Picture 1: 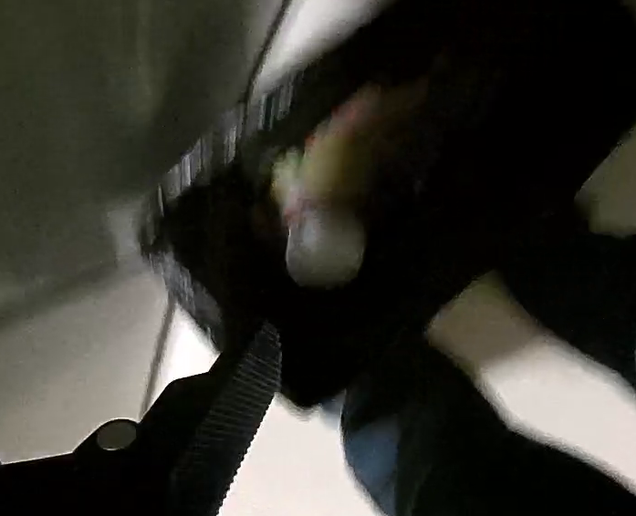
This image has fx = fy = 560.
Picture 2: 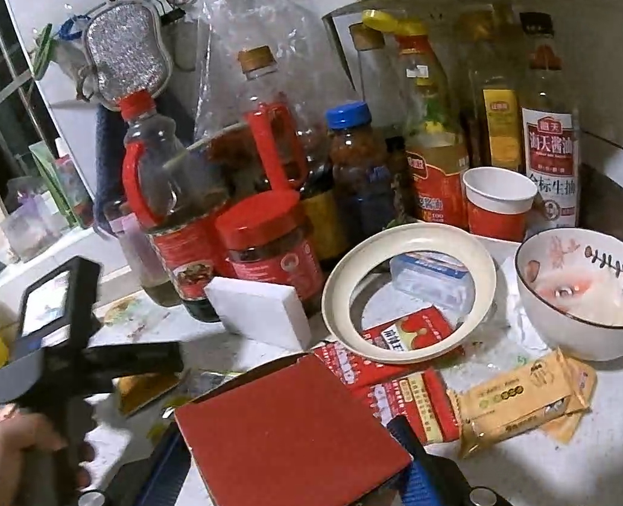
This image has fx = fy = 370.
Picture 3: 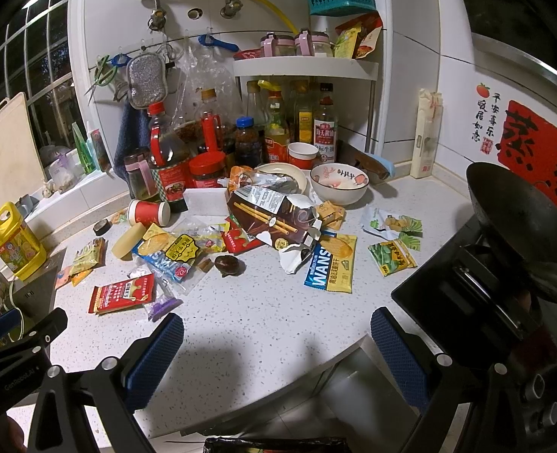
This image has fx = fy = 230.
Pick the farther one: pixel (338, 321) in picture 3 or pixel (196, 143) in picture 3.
Pixel (196, 143) in picture 3 sits farther back.
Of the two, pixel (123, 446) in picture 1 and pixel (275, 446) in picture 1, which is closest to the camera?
Pixel (123, 446) in picture 1, I think.
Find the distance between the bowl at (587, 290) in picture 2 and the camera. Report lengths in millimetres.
It's roughly 253mm from the lens.
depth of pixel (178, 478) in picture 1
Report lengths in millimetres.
About 76mm.
